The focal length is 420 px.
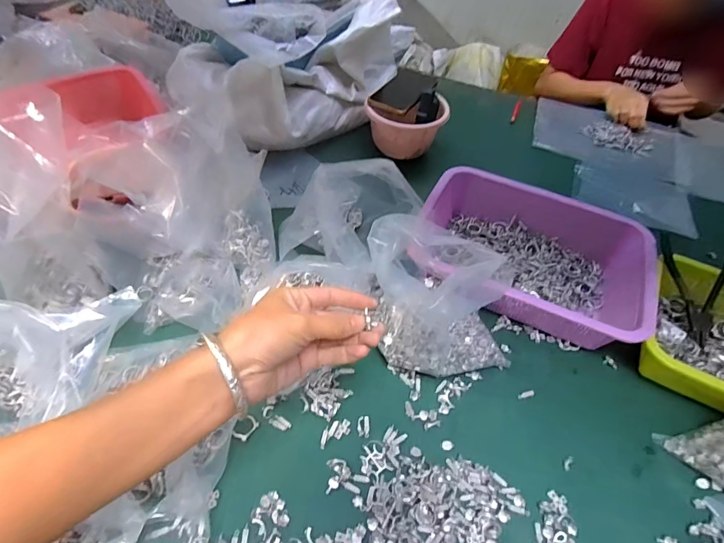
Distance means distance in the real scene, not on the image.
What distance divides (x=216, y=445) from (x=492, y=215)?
0.510 metres

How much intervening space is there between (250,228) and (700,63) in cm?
110.9

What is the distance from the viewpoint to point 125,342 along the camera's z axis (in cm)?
50.6

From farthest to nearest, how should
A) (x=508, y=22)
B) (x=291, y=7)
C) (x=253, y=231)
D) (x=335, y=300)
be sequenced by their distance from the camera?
(x=508, y=22), (x=291, y=7), (x=253, y=231), (x=335, y=300)

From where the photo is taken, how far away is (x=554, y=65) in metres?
1.085

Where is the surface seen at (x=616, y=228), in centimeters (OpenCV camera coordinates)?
(36.3, -6.1, 59.8)

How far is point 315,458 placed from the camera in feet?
1.418

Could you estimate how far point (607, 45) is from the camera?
39.70 inches

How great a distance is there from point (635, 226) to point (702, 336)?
0.539 feet

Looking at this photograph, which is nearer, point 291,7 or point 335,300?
point 335,300

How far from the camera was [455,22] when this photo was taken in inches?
72.12

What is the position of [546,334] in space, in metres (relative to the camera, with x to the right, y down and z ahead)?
(0.242, 0.083, 0.551)

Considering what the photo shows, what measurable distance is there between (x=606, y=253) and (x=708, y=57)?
2.439 feet

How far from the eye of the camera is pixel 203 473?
0.405 meters

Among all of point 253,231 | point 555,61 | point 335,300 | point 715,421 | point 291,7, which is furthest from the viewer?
point 555,61

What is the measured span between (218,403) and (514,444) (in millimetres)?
341

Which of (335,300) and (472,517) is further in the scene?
(472,517)

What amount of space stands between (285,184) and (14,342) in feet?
1.434

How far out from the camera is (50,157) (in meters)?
0.476

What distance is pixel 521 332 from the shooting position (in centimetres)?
55.1

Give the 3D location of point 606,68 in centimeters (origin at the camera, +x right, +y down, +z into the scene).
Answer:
(60.9, -50.7, 104.6)

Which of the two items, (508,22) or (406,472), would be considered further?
(508,22)

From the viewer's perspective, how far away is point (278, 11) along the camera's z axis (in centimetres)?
72.0
